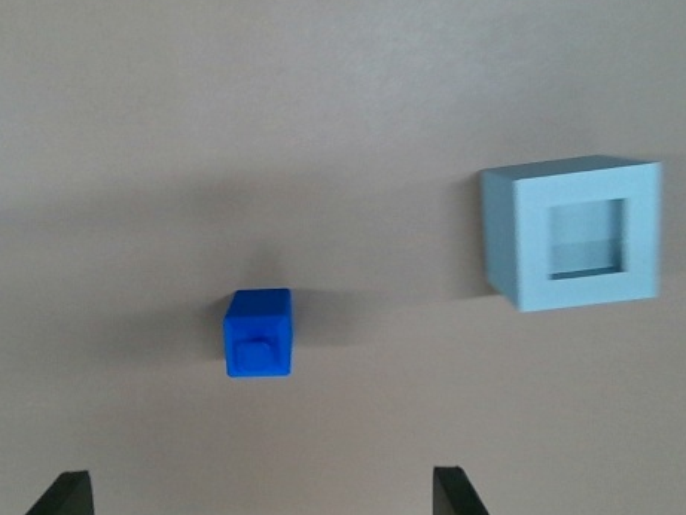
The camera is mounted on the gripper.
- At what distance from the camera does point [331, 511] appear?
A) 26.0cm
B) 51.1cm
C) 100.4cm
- B
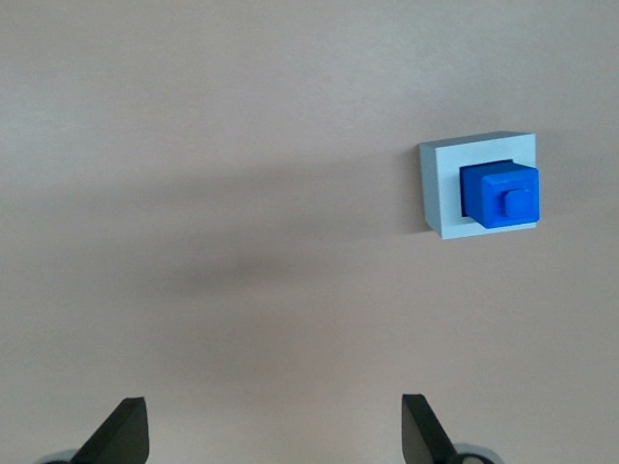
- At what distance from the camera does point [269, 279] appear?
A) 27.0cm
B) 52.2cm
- B
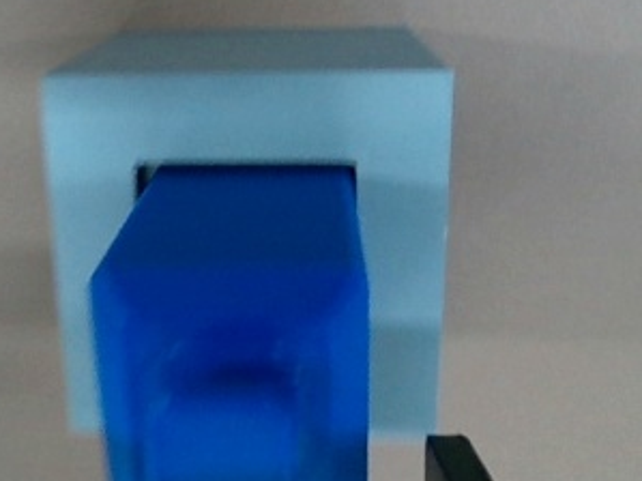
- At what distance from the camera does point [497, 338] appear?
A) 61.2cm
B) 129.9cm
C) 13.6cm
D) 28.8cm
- D
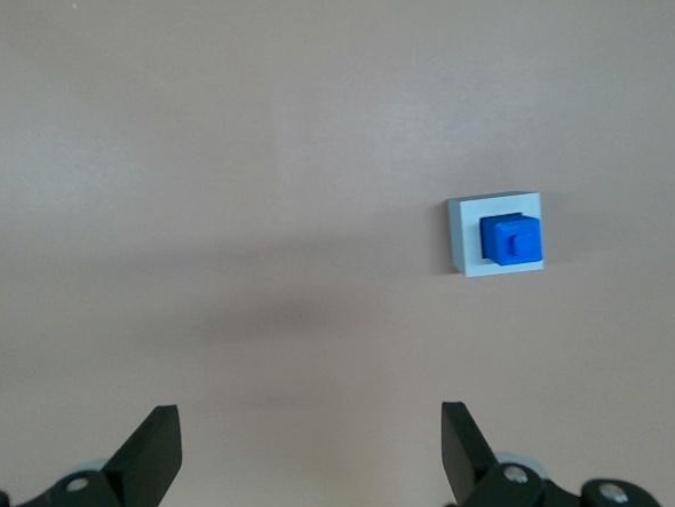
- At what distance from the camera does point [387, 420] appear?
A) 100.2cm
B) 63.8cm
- B
